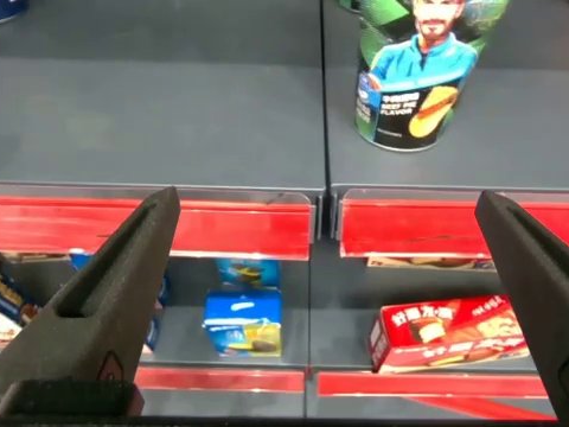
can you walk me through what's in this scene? the camera is looking at dark grey store-style shelves with red strips along their front edges, and two dark gripper fingers come in from the sides. a green and black canister with a man's picture on it stands on the upper shelf at the right. the shelf below holds packaged goods, including a red box on the right and a blue and yellow pack near the middle.
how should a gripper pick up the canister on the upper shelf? close gently around its sides and lift it straight up so it doesn't tip or dent.
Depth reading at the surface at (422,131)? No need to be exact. 25 cm.
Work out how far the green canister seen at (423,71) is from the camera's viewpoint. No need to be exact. 22 cm.
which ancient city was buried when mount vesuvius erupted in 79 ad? pompeii was buried by it, along with nearby herculaneum.
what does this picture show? it shows a gripper's view of grey shelves with red front strips, stocked with a few packaged snacks and a green canister.
